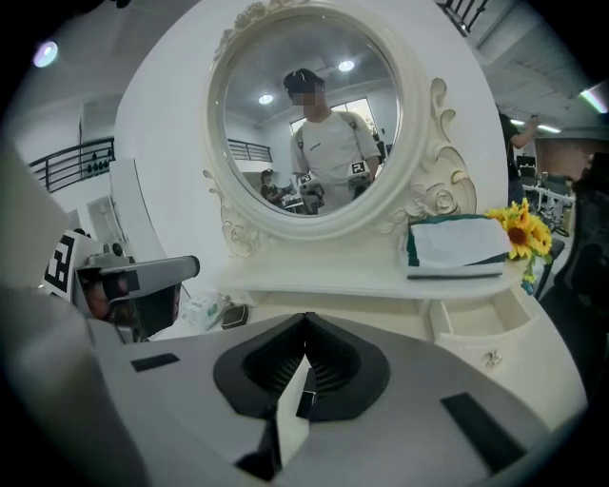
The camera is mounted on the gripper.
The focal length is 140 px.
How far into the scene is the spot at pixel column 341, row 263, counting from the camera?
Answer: Around 30.3 centimetres
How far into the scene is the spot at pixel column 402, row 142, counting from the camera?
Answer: Around 18.3 centimetres
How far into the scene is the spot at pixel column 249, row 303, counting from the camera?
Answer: Around 36.0 centimetres
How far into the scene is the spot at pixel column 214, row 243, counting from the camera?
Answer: Around 49.9 centimetres
